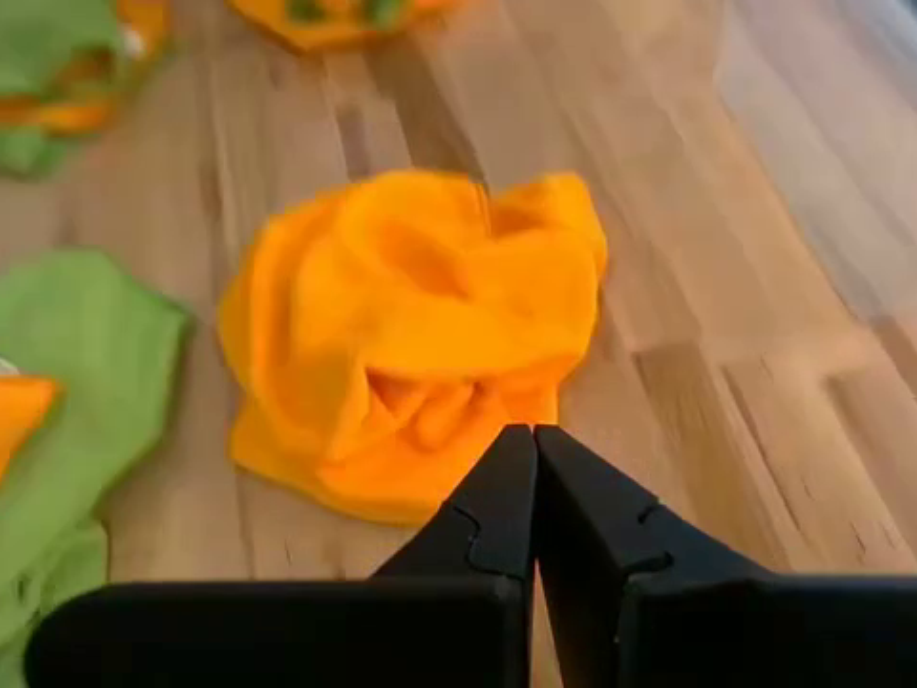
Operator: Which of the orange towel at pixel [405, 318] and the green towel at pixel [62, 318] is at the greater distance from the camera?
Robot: the green towel
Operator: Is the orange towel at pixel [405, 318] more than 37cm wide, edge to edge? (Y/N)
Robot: N
